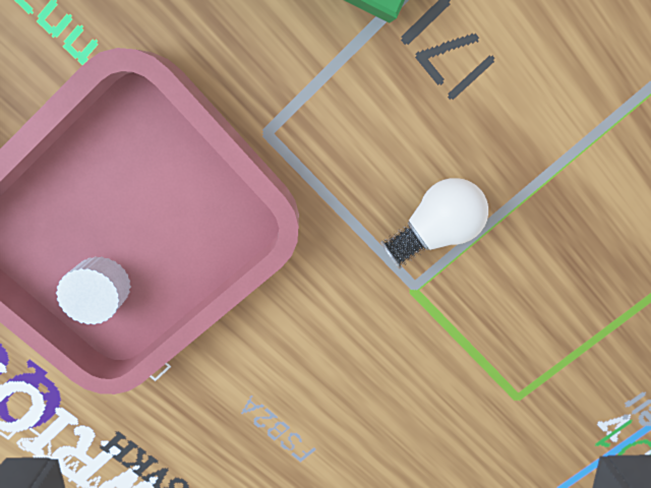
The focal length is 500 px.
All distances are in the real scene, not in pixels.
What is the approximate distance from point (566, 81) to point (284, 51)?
0.304ft

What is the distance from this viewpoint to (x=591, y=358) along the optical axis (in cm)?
19.7

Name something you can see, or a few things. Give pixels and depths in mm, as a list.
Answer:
- tray (133, 215): 169 mm
- bulb (440, 220): 156 mm
- cap (94, 290): 164 mm

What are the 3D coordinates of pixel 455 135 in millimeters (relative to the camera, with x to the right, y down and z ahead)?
(44, -36, 168)

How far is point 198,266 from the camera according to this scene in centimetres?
17.5

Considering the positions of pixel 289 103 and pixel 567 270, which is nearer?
pixel 289 103

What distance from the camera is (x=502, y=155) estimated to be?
0.170 metres

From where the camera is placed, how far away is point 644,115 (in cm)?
16.8

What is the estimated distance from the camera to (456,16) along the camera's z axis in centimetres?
15.6

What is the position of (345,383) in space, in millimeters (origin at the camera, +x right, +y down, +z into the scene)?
(8, 55, 196)

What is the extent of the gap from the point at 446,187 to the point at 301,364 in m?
0.088

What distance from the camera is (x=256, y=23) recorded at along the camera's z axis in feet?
0.506

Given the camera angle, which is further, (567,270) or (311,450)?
(311,450)

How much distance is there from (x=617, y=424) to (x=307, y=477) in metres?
0.132

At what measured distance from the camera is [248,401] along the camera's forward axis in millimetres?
197

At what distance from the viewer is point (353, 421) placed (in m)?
0.202

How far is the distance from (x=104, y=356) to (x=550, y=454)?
0.611ft

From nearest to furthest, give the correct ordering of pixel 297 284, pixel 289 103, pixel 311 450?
1. pixel 289 103
2. pixel 297 284
3. pixel 311 450
